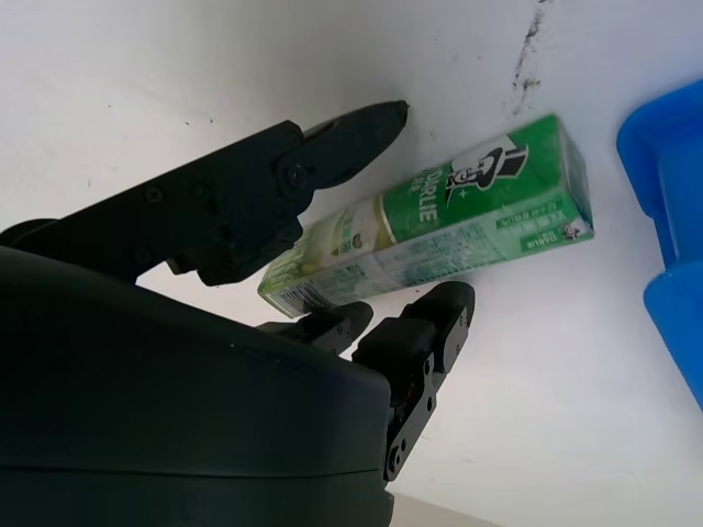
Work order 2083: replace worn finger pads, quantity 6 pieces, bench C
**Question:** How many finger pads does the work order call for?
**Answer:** The work order calls for 6 pieces.

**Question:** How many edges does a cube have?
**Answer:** A cube has twelve edges.

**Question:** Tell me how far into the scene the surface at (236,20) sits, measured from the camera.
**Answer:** 15.3 centimetres

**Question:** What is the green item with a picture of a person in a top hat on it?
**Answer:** It is a Darlie toothpaste box.

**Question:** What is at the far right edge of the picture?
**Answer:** It is part of a smooth blue object that looks like a plastic container.

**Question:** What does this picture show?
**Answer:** A black robotic gripper is positioned around a green Darlie carton on a white surface, with part of a blue object at the right.

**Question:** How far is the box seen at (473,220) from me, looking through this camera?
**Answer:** 13.1 centimetres

